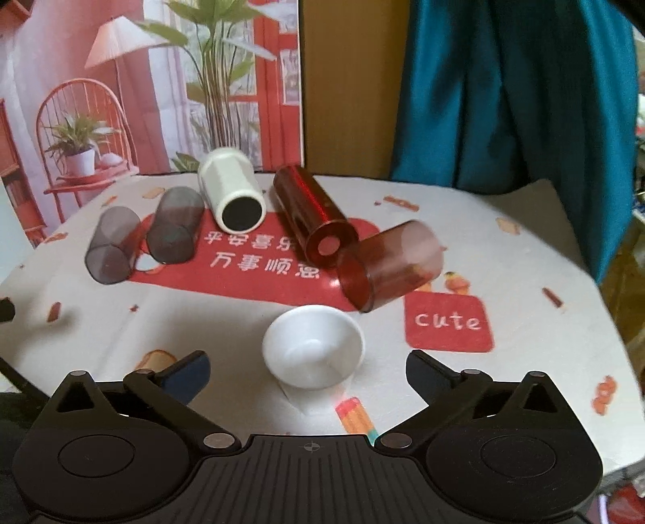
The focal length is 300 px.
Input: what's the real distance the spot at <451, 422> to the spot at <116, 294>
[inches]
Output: About 14.8 in
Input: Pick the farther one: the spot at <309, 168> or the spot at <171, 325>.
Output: The spot at <309, 168>
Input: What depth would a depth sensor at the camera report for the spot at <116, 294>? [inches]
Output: About 12.5 in
